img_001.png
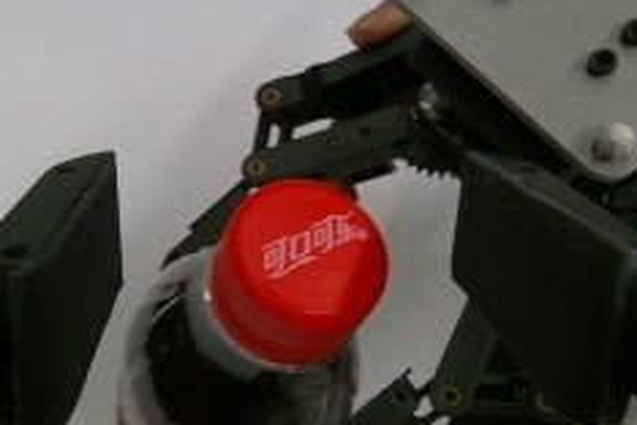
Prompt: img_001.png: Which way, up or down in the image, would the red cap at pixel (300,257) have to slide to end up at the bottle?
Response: down

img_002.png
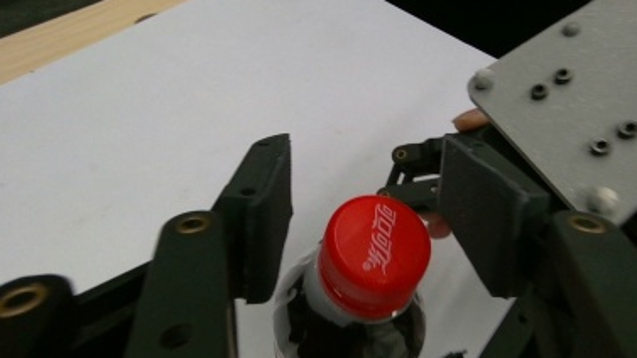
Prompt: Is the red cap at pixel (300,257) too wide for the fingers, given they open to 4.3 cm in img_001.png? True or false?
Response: False.

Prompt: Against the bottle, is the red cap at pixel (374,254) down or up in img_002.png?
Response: up

